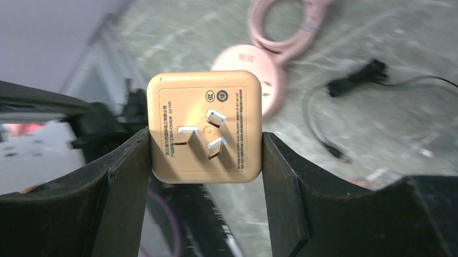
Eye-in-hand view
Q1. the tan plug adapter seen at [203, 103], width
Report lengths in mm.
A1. 55 mm

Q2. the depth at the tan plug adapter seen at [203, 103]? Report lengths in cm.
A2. 13.5 cm

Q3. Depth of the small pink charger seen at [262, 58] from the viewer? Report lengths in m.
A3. 0.348 m

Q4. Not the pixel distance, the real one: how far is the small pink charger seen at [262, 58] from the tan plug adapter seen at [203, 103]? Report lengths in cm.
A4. 22.9 cm

